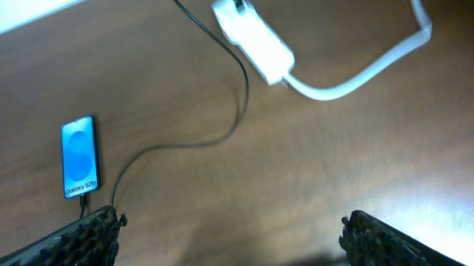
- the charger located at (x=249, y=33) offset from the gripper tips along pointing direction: 42.3 cm
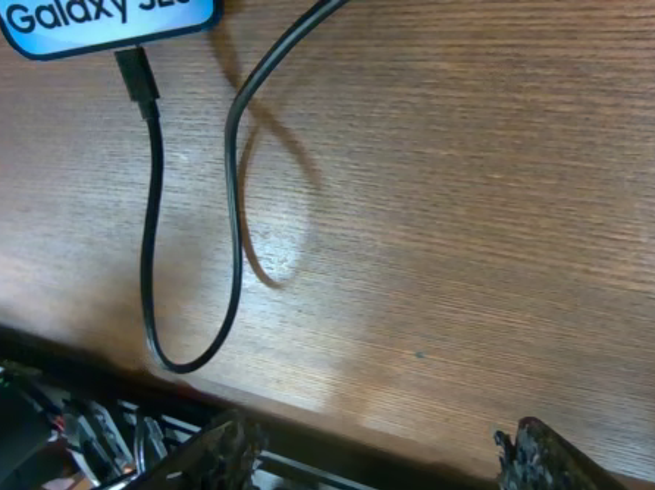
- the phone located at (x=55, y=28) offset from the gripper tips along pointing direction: 10.9 cm
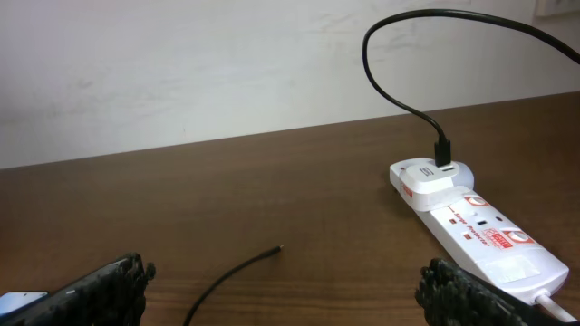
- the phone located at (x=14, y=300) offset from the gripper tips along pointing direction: 17.0 cm
